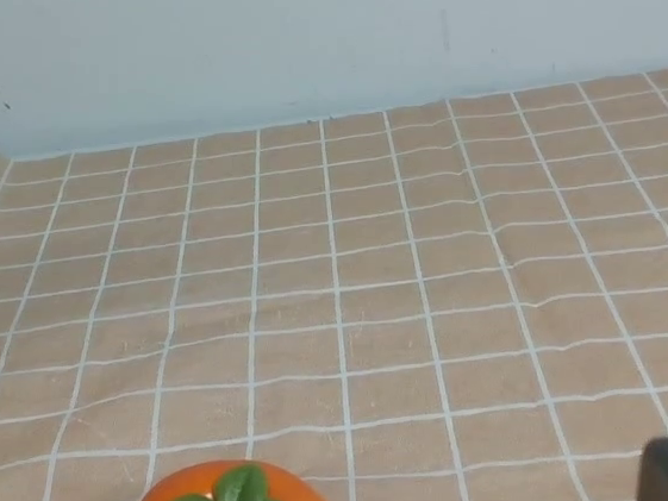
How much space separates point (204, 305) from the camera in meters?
0.623

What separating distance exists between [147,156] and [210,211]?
0.113 m

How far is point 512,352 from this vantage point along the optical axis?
0.548 meters

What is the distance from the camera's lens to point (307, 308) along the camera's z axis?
607 mm

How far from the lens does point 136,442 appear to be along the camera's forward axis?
1.730 feet

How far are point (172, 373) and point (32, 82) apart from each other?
1.019ft

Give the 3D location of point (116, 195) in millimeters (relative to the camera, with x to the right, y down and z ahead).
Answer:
(-154, -39, 759)

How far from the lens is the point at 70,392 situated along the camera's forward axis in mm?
571

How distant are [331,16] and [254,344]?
280mm

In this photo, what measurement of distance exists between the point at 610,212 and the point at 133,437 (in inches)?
12.12

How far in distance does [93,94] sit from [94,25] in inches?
2.15

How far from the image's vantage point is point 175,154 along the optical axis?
31.56 inches

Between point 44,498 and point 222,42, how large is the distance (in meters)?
0.377

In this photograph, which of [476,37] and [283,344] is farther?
[476,37]

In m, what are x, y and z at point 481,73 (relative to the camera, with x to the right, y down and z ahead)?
(0.106, -0.128, 0.787)

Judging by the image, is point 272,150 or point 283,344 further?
point 272,150

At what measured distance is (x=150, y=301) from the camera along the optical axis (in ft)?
2.088

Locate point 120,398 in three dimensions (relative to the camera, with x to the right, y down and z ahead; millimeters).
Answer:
(-111, 77, 560)

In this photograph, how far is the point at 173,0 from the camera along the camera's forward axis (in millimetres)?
747

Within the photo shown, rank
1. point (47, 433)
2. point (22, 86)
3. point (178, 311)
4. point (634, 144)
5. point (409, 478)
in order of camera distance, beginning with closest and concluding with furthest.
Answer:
point (409, 478) → point (47, 433) → point (178, 311) → point (634, 144) → point (22, 86)

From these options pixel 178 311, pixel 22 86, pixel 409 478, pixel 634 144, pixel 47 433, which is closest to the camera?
pixel 409 478

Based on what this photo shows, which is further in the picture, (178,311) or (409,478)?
(178,311)

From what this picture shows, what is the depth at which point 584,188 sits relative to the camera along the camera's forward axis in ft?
2.202
